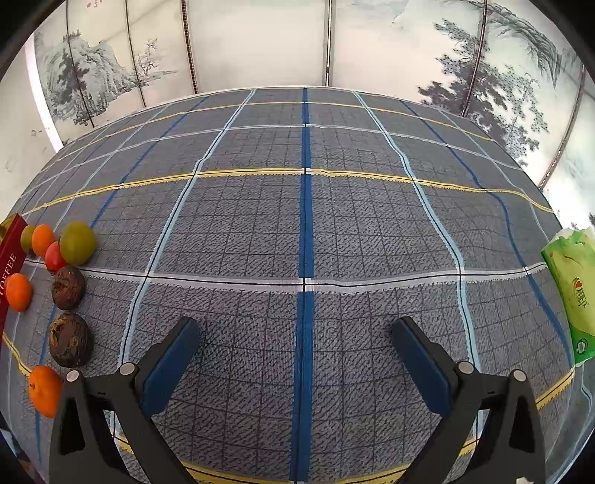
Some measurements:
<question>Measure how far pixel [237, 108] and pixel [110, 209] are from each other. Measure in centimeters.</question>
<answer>About 25.0 centimeters.</answer>
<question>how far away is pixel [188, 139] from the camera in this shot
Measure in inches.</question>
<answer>About 9.6 inches.</answer>
